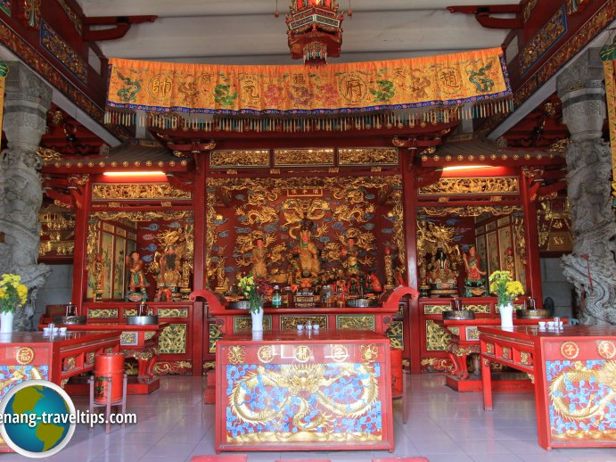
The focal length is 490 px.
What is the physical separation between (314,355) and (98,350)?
82.2 inches

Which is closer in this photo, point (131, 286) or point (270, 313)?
point (270, 313)

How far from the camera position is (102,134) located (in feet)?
25.3

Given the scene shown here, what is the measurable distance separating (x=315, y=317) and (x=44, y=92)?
436 cm

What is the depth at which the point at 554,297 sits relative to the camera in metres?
9.53

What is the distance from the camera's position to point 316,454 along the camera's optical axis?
11.0 feet

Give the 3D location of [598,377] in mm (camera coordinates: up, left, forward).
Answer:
(-999, -1978, 3416)

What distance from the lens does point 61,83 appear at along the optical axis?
239 inches

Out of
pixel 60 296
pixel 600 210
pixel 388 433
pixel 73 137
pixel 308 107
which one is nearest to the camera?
pixel 388 433

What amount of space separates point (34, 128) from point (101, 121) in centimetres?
162

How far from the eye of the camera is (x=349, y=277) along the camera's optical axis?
8310 mm

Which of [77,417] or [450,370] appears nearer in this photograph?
[77,417]

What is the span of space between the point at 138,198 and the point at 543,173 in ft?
19.6

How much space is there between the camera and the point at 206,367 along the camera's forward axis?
22.0 ft

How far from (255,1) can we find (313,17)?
297cm

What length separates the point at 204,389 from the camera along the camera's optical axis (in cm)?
578

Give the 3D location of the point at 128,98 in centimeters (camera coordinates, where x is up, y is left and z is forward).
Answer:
(165, 223, 609)

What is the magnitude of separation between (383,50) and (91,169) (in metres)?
4.82

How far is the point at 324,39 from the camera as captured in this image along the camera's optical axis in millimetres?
4558

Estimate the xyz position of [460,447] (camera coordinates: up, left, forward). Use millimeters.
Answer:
(-1506, -1061, 3462)

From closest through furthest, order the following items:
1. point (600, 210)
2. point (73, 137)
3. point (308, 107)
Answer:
1. point (600, 210)
2. point (308, 107)
3. point (73, 137)

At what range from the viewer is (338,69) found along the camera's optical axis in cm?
657
